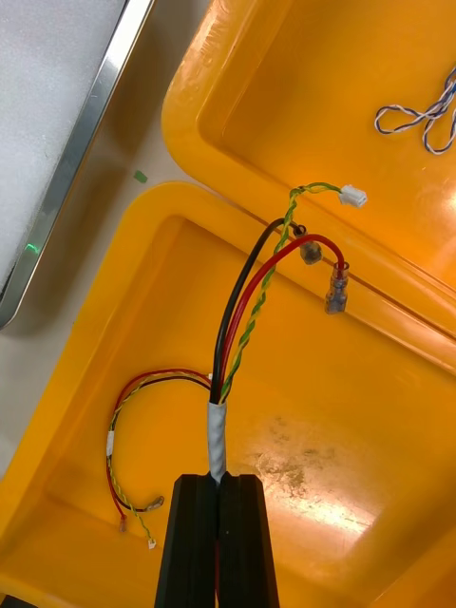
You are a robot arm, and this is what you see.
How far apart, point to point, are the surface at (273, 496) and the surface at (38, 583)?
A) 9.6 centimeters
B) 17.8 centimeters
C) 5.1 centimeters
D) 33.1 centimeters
B
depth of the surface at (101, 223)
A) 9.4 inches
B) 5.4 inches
A
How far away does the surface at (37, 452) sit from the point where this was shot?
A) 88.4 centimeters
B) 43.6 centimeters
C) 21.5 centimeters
C
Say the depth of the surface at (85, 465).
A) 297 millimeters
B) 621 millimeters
A
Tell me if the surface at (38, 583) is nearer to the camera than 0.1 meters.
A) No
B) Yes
A
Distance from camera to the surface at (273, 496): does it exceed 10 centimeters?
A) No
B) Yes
B
